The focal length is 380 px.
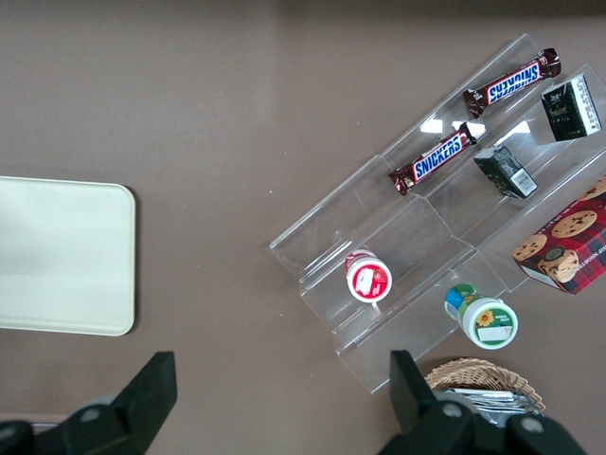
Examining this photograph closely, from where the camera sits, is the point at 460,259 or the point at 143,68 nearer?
the point at 460,259

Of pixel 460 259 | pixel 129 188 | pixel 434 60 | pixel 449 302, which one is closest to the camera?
pixel 449 302

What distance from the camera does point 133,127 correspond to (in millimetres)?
604

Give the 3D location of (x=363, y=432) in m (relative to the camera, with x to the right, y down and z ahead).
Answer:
(0.094, 0.359, 0.651)

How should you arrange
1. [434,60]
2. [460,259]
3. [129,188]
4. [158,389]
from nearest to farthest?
[158,389]
[460,259]
[434,60]
[129,188]

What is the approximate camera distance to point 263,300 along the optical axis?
62.6 cm

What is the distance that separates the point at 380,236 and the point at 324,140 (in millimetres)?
176

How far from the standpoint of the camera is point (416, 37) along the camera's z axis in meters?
0.570

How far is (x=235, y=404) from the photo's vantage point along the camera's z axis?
0.656 meters

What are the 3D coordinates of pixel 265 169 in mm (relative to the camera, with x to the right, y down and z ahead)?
(-69, -89, 602)

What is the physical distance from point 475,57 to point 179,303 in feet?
2.009

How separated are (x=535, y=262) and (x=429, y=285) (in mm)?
124

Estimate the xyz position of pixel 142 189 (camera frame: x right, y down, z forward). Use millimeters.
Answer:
(-272, -58, 615)

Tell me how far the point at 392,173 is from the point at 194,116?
322 mm

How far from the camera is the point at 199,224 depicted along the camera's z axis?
61.8 centimetres

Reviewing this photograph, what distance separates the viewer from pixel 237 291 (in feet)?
2.057

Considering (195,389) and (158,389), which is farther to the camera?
(195,389)

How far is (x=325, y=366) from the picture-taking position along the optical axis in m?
0.638

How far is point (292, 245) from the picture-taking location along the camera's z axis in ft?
2.007

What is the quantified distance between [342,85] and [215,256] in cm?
34.1

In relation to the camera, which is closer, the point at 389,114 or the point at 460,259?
the point at 460,259

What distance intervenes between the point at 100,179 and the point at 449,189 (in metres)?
0.560

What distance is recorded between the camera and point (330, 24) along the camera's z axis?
0.570 meters
